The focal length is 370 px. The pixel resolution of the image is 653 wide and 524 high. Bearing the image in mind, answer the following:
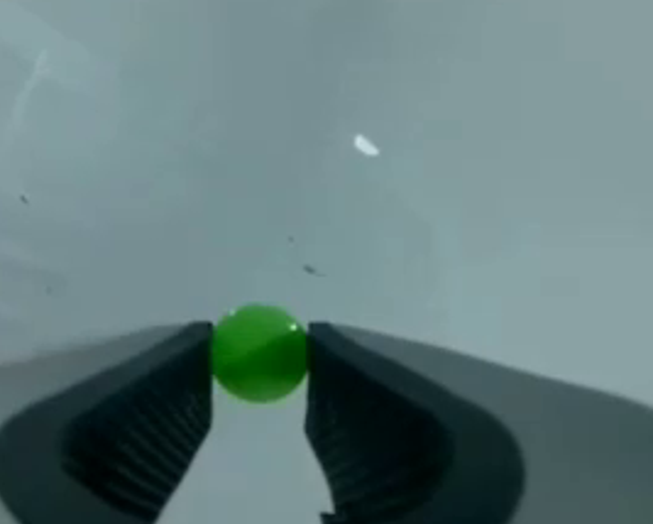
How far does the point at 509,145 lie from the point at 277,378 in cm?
13.3

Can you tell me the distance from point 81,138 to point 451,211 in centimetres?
21.2

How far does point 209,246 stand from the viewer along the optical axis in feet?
0.569

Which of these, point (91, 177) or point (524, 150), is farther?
point (91, 177)

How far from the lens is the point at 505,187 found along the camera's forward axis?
15.5 centimetres

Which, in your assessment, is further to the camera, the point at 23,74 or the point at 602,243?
the point at 23,74

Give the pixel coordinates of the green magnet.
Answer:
(262, 356)

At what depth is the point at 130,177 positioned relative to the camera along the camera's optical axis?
7.13 inches

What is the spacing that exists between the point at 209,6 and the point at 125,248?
0.153 meters

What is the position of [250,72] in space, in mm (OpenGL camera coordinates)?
(-39, 98, -172)

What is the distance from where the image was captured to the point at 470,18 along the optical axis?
15.6 centimetres

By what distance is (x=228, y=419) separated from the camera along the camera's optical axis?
0.557 ft

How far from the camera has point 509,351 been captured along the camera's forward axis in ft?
0.507

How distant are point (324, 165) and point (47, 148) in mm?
184

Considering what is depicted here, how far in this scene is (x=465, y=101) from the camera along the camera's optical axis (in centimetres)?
15.7

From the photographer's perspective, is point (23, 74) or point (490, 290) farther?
point (23, 74)

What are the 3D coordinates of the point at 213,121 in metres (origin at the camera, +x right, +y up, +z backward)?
(-0.058, 0.071, -0.174)

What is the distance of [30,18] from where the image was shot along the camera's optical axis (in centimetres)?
20.4
